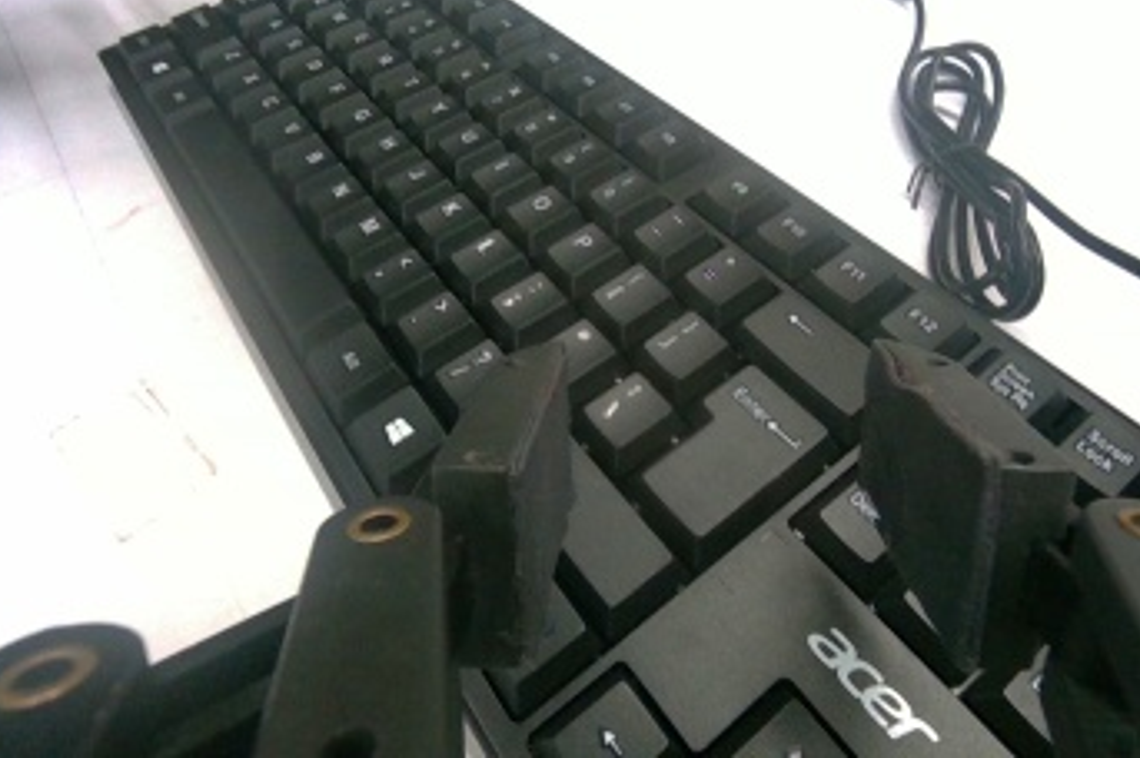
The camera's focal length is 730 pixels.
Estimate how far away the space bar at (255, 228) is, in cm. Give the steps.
Actual size ≈ 1.6 cm
Endpoints: (234, 241), (288, 209)
Apparent size = √((288 − 234)² + (241 − 209)²) = 63 px
Distance = focal length × actual size ÷ apparent size = 730 × 1.6 ÷ 63 = 18.5 cm
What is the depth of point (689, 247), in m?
0.169
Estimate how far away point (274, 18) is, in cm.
25.6
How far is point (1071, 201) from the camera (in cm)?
20.6
